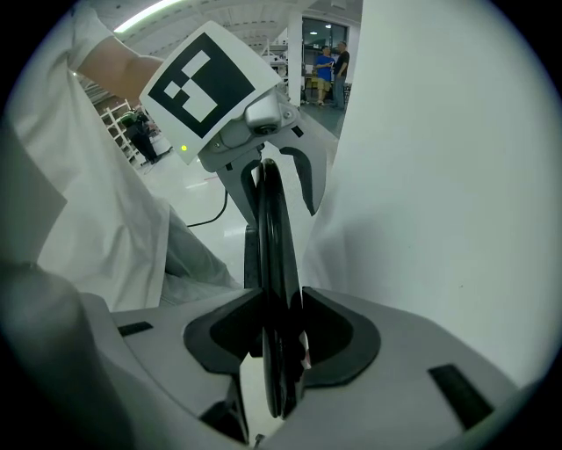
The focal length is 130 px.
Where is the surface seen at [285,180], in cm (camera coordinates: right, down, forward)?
(2.0, -52.3, 162.6)

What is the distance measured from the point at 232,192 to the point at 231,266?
1088mm

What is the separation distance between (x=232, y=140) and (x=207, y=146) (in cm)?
2.6

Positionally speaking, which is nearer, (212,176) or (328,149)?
(212,176)

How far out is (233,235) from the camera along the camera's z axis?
1223 mm

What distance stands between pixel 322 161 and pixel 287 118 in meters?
0.052

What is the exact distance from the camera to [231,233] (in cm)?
123.2

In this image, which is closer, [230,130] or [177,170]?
[230,130]

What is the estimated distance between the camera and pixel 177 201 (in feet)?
4.775

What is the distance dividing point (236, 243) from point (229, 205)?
1.605 ft

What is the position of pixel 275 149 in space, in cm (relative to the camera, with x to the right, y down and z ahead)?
(-15.0, -121.0, 205.8)

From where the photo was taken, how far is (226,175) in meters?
0.126

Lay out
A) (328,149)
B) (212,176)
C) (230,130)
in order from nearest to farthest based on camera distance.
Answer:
(230,130)
(212,176)
(328,149)

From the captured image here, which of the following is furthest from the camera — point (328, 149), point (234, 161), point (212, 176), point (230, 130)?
point (328, 149)

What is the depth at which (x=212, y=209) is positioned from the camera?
138.7cm

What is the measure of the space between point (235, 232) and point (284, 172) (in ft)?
3.331

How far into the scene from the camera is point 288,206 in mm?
1406

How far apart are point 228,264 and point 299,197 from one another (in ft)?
3.286

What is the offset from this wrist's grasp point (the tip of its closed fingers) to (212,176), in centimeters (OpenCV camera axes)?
(-100.6, -70.7, 159.5)

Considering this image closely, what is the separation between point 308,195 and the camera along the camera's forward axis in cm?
14.8

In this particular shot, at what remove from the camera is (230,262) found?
108.3 centimetres

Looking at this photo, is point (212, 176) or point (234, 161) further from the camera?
point (212, 176)

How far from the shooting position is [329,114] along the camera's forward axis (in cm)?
258.1

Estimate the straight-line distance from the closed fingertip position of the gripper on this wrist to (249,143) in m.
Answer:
0.127

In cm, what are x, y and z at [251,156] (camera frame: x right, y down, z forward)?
(-3.1, -6.3, 11.8)

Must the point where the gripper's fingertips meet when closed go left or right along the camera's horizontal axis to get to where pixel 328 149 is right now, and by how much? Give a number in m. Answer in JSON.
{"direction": "right", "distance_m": 0.740}
